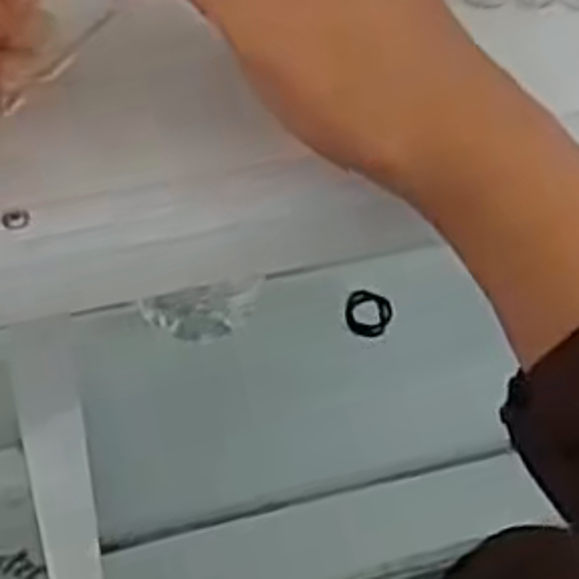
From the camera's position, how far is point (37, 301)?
0.754m

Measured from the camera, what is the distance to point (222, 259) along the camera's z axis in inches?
30.23

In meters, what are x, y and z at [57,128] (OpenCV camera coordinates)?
(-0.145, -0.101, 0.732)

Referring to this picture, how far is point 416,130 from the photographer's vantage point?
0.974 feet

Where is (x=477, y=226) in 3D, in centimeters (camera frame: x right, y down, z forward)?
(5.1, -1.7, 32.1)

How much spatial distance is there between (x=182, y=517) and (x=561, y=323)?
1.825 feet

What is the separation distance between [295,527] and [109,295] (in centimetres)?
22.3

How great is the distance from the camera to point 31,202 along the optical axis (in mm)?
737

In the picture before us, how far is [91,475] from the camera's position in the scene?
32.50 inches

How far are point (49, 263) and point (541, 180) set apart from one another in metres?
0.484

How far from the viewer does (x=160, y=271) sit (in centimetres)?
76.4

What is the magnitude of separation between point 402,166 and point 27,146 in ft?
1.516

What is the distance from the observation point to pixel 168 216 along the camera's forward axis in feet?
2.494

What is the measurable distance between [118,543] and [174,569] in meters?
0.045

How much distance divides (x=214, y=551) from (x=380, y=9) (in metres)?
0.621

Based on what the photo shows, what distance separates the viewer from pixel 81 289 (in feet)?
2.495

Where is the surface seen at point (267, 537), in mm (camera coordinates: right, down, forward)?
(-16, 175, 854)

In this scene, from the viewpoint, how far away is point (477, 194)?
0.313 meters
